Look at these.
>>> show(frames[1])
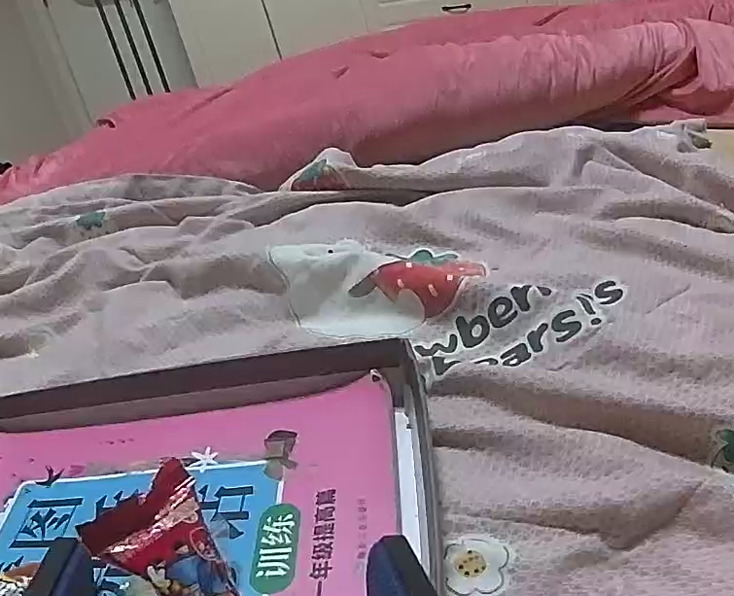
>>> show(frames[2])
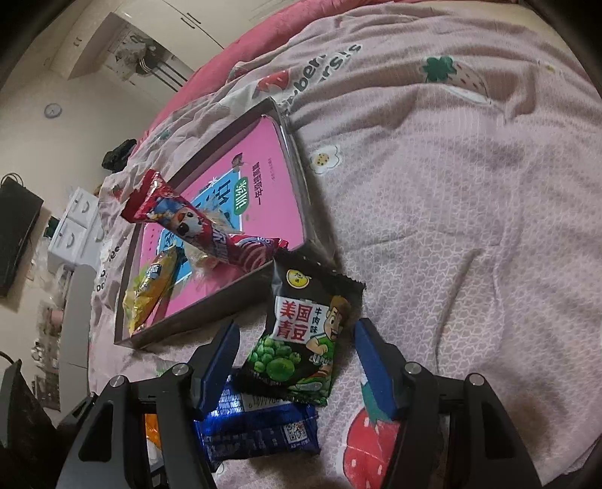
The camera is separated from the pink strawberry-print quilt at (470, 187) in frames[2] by 9.1 centimeters.
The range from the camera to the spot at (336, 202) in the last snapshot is 15.1 centimeters.
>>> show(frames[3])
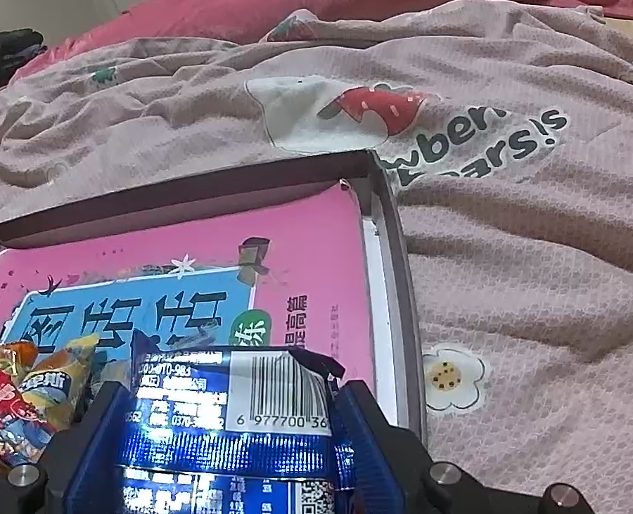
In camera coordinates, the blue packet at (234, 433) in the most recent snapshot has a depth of 9.6 centimeters.
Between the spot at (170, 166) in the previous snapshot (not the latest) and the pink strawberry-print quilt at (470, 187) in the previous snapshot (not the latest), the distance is 50.8 centimeters.
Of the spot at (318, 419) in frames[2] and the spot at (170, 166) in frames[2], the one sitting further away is the spot at (170, 166) in frames[2].
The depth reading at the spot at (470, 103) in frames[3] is 25.4 centimeters.
